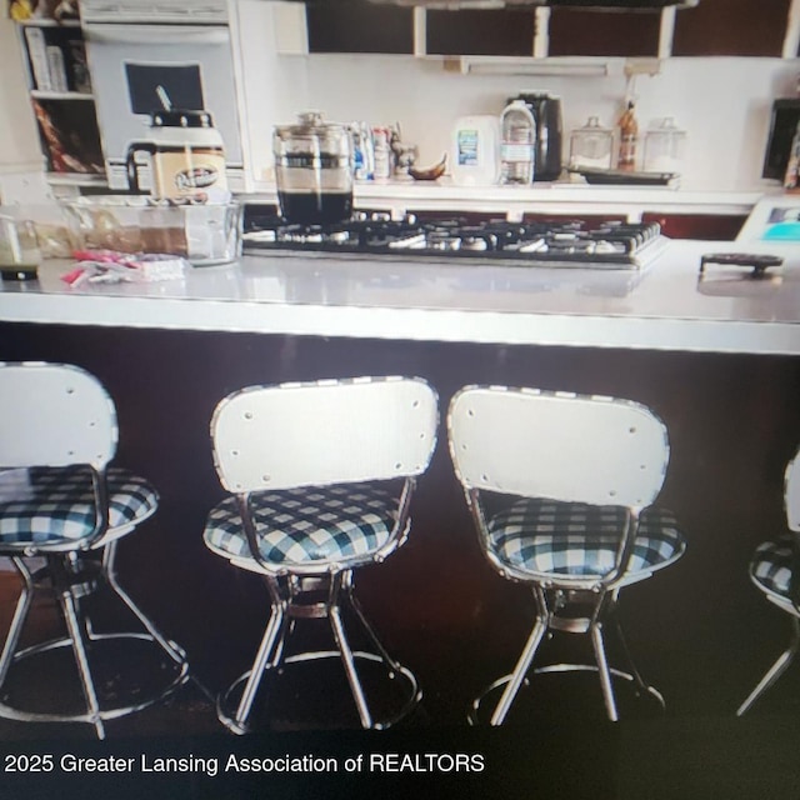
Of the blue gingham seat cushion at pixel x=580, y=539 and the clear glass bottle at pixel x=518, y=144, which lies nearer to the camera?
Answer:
blue gingham seat cushion
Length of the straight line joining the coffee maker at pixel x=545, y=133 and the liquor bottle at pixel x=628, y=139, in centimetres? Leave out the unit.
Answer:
31
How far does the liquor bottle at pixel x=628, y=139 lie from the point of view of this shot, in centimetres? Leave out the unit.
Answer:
412
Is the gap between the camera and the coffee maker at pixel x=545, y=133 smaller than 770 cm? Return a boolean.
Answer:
True
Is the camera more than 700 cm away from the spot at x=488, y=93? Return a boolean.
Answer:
False
